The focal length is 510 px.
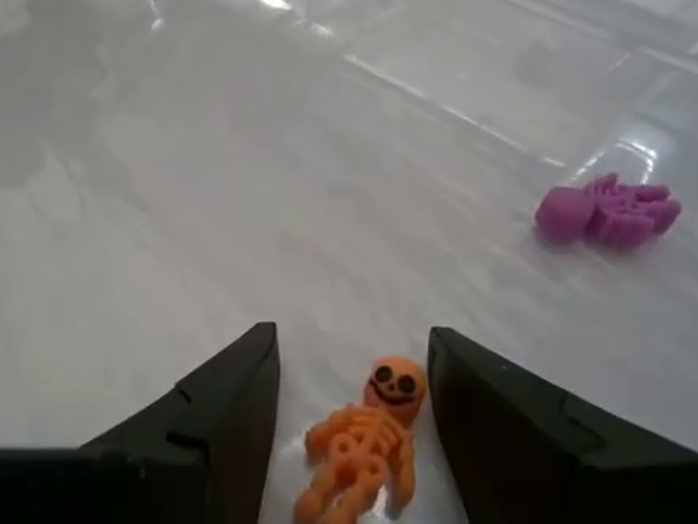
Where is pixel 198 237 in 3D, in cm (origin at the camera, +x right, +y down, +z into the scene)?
(-4.3, -0.7, 14.0)

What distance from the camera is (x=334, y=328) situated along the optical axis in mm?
124

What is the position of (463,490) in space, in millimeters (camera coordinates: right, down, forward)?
(19, 39, 88)

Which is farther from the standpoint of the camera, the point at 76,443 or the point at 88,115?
the point at 88,115

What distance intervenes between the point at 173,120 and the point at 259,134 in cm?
3.2

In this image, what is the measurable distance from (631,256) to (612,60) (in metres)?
0.109

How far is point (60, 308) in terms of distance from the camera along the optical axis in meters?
0.122

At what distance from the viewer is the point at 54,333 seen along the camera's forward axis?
0.118 m

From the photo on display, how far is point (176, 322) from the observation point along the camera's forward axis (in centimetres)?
12.2

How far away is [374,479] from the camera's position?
93mm

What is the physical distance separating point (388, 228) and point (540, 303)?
0.146 ft

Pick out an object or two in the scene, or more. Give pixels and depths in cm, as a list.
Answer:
- orange skeleton (364, 438): 9.6 cm

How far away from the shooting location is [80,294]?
0.411 ft

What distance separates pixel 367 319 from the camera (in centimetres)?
12.6

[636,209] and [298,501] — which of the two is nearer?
[298,501]

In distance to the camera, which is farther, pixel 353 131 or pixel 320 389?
pixel 353 131

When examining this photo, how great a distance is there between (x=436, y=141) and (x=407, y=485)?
0.113 meters

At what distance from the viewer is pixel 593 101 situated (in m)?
0.193
